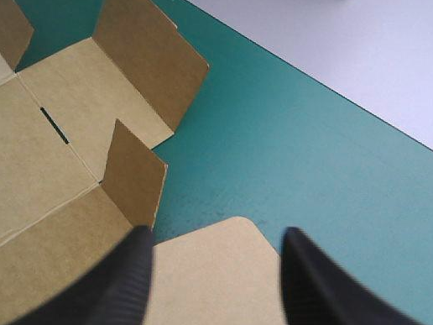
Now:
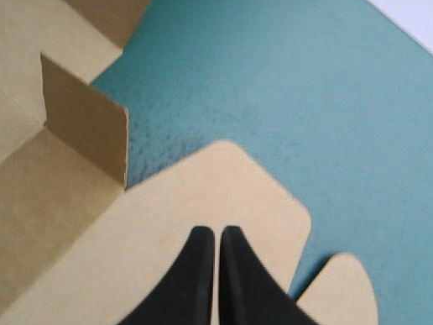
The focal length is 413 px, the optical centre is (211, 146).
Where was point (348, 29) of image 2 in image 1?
[313, 120]
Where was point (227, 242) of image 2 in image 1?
on the gripper
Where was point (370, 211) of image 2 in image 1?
hidden
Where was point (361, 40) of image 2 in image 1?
[326, 128]
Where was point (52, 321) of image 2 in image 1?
out of view
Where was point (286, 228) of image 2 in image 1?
[255, 311]
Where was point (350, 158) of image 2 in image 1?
[320, 237]
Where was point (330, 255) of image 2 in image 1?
out of view
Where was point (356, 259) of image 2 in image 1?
out of view
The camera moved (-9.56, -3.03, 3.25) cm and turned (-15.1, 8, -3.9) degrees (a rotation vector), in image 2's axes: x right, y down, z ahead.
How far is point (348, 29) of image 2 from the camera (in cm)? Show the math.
In image 1: (313, 120)
Lens distortion: small
With the camera's turn undone = (313, 120) rotated by (15.1, -8, 3.9) degrees = (262, 14)
Disparity in x = 262 - 348 = -86 px
Pixels from centre = 262 - 211 = 51 px
Depth = (focal length * move right - pixels from centre * move ahead) / disparity = (413 * (-9.56) - 51 * 3.25) / (-86) = (-3948.28 - 165.75) / (-86) = -4114.03 / (-86) = 47.8 cm
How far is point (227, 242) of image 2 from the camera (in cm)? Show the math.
In image 1: it moves with the camera, so can't triangulate
Estimated depth ~ 10.6 cm
